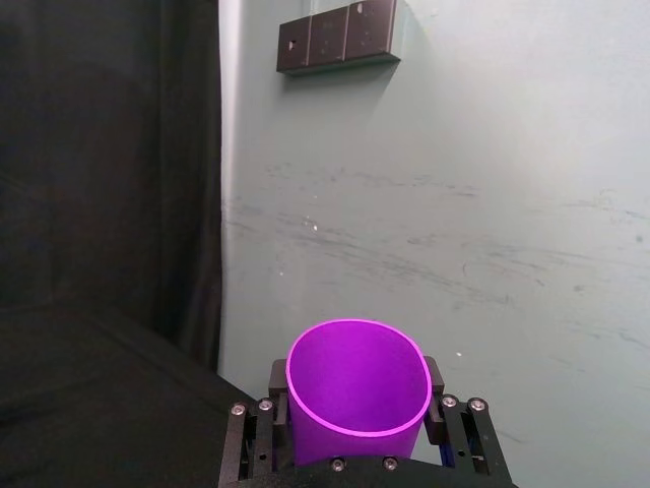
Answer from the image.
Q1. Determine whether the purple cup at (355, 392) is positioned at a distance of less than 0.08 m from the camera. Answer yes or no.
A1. No.

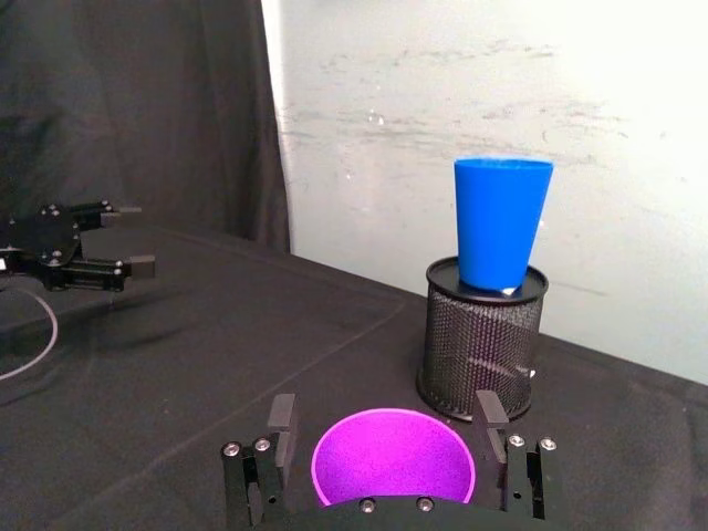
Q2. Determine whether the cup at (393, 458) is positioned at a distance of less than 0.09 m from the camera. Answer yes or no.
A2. No.

